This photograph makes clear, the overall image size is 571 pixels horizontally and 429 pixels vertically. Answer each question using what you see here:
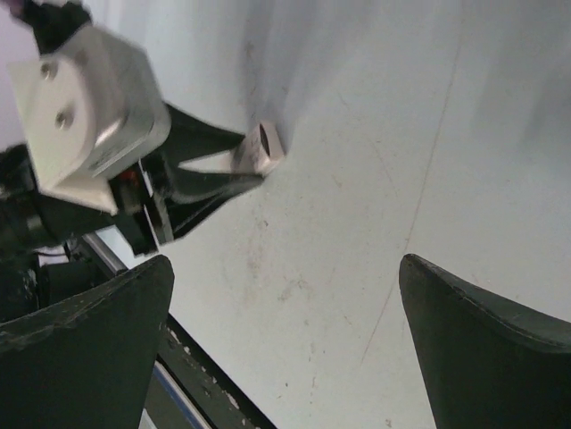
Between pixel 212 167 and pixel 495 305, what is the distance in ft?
0.856

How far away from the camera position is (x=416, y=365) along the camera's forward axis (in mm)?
211

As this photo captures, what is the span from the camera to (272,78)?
28.3cm

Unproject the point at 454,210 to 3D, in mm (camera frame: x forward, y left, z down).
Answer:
(194, -86, -2)

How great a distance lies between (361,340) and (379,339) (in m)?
0.013

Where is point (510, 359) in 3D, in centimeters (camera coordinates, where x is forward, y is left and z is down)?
(7.4, -4.4, 2.8)

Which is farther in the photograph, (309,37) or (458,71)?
(309,37)

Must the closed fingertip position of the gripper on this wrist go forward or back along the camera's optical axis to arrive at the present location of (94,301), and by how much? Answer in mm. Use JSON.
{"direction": "back", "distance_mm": 54}

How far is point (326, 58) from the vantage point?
0.248 m

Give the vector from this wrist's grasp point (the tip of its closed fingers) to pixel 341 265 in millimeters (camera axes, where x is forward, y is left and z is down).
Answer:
(96, -36, 15)

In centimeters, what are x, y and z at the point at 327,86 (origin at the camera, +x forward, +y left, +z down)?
(24.8, -2.7, -8.3)

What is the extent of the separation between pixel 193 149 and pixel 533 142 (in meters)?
0.198

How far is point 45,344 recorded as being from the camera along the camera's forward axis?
7.2cm

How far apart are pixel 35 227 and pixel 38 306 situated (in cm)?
33.7

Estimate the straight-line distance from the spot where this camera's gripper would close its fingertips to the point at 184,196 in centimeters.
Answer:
7.7

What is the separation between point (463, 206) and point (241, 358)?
0.219 meters

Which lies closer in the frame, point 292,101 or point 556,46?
point 556,46

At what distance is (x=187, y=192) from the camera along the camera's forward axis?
207 millimetres

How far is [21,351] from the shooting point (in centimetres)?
6.6

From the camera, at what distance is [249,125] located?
0.303m

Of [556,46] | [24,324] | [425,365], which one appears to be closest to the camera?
[24,324]

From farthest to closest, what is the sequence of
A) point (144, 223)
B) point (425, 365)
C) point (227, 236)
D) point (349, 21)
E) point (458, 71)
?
point (227, 236) > point (349, 21) > point (144, 223) > point (458, 71) > point (425, 365)

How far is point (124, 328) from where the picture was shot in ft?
0.345

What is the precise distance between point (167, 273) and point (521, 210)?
0.511ft

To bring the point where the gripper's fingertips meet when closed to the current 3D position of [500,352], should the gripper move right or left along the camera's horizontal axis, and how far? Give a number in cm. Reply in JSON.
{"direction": "right", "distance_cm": 4.4}

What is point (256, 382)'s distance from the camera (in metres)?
0.307

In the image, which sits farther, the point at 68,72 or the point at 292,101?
the point at 292,101
